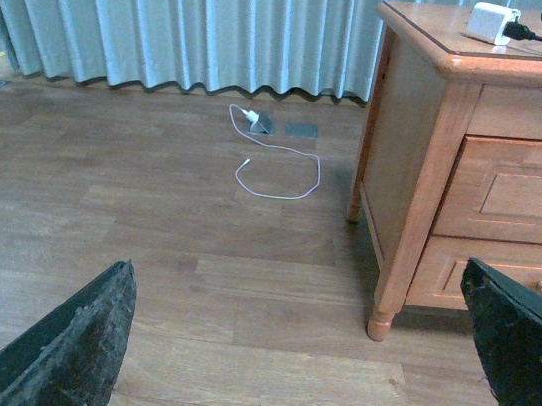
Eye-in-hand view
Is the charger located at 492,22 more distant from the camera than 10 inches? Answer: Yes
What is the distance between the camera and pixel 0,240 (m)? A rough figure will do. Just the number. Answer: 0.89
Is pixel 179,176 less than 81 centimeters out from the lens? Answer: No
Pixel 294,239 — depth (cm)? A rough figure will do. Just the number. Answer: 96
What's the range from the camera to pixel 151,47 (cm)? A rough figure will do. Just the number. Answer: 164
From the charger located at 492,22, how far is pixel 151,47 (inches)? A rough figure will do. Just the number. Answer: 58
